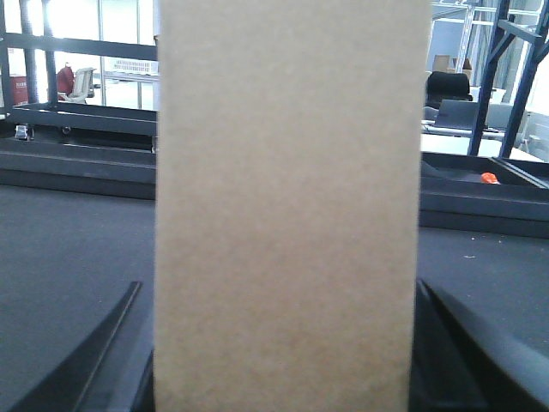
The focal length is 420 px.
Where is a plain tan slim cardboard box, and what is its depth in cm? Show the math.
Position in the image: (292, 172)
Endpoints: (156, 203), (418, 208)
Size in pixels = sqrt((418 - 156)^2 + (208 - 203)^2) = 262 px
Physical size ≈ 5.4 cm
Depth = focal length * physical size / size in pixels = 420 * 5.4 / 262 = 8.7 cm
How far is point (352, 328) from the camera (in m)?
0.087
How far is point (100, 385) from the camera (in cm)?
7.5
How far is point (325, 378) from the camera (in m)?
0.088
